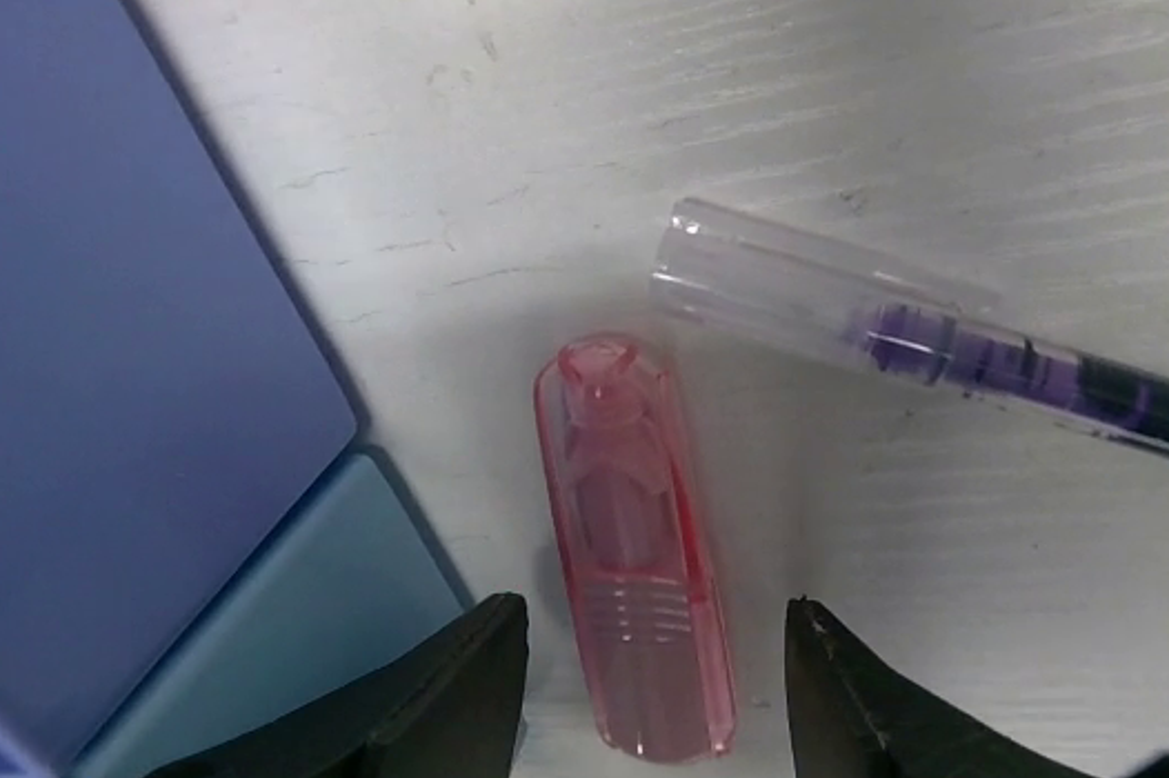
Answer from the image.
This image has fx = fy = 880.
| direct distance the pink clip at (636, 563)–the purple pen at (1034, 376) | 6.5 cm |
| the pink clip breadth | 2.5 cm |
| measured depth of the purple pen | 11.5 cm |
